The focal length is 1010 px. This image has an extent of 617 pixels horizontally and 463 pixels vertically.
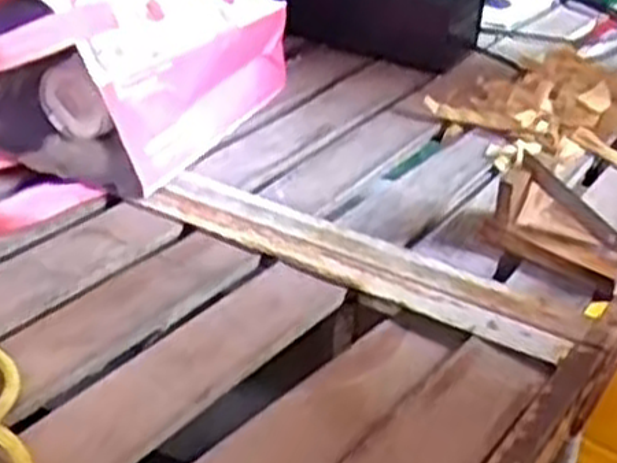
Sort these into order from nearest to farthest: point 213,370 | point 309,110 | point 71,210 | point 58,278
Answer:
point 213,370, point 58,278, point 71,210, point 309,110

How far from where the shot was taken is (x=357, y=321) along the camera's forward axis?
0.737m

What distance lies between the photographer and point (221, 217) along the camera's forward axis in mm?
777

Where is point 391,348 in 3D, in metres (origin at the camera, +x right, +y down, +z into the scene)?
(0.053, 0.076, 0.649)

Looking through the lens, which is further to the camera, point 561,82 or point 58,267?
point 561,82

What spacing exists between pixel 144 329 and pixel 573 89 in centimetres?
47.7

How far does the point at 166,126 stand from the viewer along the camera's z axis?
839 millimetres

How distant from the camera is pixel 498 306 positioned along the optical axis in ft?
2.233

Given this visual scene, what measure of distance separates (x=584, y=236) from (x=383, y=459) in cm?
27.9

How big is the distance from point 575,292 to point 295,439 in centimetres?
25.4

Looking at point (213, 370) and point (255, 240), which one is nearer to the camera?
point (213, 370)

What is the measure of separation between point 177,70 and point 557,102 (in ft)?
1.115

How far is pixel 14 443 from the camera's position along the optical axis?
1.718 ft

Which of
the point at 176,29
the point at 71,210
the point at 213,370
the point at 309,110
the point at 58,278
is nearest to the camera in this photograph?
the point at 213,370

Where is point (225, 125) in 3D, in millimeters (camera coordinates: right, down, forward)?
(-72, -93, 896)

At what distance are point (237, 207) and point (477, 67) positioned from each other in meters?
0.334

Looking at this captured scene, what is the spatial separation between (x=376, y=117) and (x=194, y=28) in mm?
186

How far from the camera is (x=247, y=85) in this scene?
93.3cm

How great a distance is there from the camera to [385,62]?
1039mm

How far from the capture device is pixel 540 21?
1.199 meters

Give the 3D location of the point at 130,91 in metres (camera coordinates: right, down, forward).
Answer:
(-0.138, -0.110, 0.806)

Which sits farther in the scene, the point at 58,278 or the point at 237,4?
the point at 237,4

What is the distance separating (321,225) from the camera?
0.766 metres
